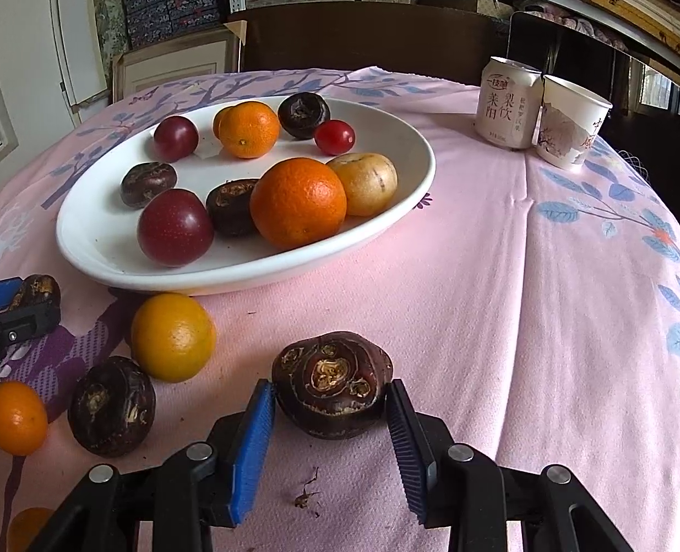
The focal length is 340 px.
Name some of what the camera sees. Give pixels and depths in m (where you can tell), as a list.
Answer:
- white oval plate (108, 247): 0.175 m
- water chestnut (111, 407)
- paper cup (572, 121): 0.235 m
- drink can (507, 104): 0.267 m
- small orange (14, 417)
- cherry tomato (335, 137): 0.239 m

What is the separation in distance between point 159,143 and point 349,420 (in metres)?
0.260

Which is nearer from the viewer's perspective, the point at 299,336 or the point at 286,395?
the point at 286,395

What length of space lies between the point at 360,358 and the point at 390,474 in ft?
0.145

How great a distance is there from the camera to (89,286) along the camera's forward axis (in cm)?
17.0

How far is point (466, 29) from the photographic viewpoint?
2.579 ft

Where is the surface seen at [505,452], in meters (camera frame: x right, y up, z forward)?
(0.064, -0.066, 0.106)

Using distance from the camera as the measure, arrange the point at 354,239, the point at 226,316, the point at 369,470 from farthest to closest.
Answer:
the point at 226,316
the point at 354,239
the point at 369,470

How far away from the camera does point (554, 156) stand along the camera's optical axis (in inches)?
10.69

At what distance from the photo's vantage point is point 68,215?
0.544ft

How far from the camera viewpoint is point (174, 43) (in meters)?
0.956

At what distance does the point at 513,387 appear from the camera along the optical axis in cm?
12.5

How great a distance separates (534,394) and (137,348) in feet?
0.539

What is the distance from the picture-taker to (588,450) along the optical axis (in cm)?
10.0

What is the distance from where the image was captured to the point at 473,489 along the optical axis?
2.30 inches

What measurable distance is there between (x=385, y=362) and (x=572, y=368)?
0.095m

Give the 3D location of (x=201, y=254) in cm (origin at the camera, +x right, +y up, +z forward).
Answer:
(-6.9, 1.1, 15.9)

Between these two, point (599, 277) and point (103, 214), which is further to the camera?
point (103, 214)
